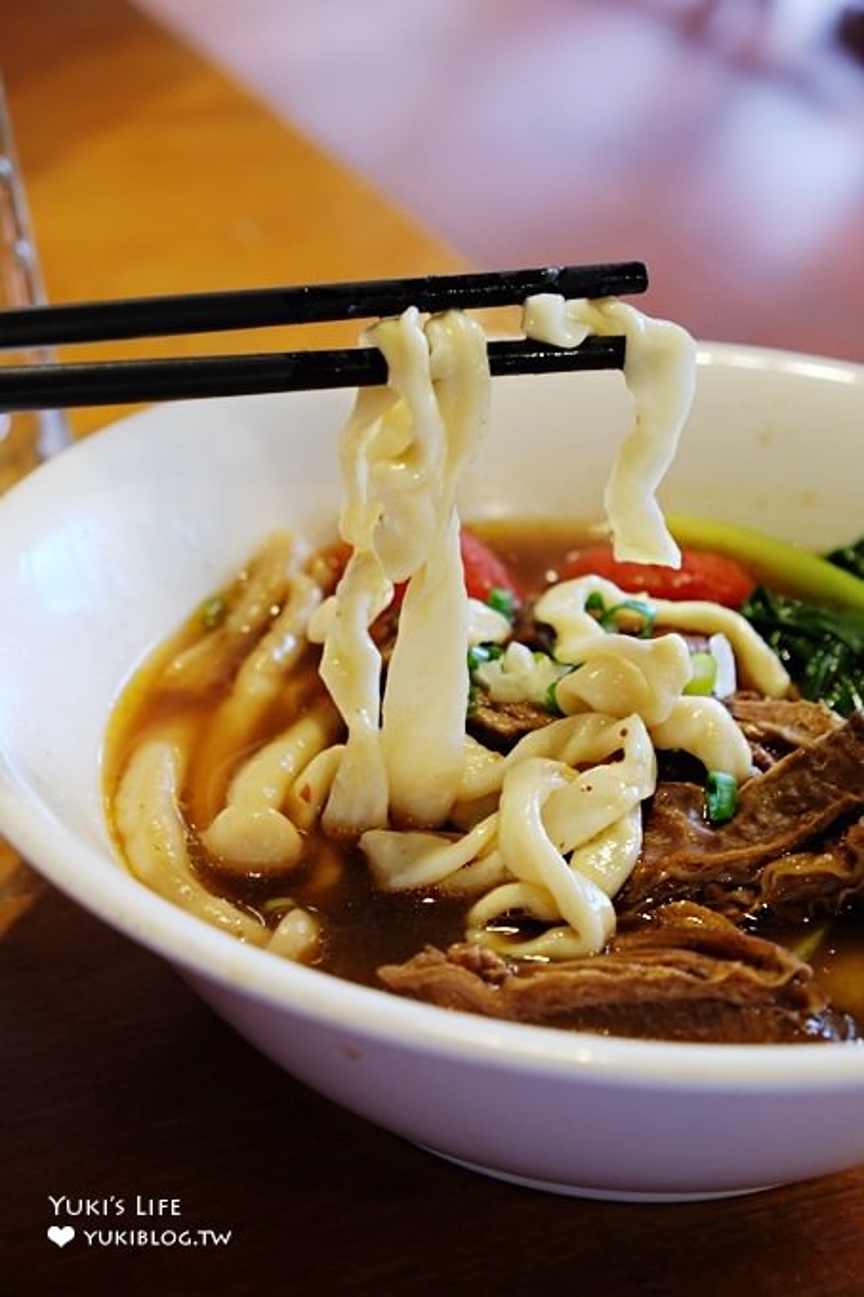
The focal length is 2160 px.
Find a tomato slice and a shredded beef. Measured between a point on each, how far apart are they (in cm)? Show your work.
Tomato slice: at (666, 578), depth ≈ 43.4 cm
Shredded beef: at (639, 987), depth ≈ 31.2 cm
Offset in the image plane ≈ 6.5 cm
Depth offset = 43.4 − 31.2 = 12.2 cm
Distance = √(offset in the image plane² + depth offset²) = √(6.5² + 12.2²) = 13.8 cm
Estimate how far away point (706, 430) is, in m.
0.446
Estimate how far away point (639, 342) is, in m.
0.335
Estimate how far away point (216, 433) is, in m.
0.419
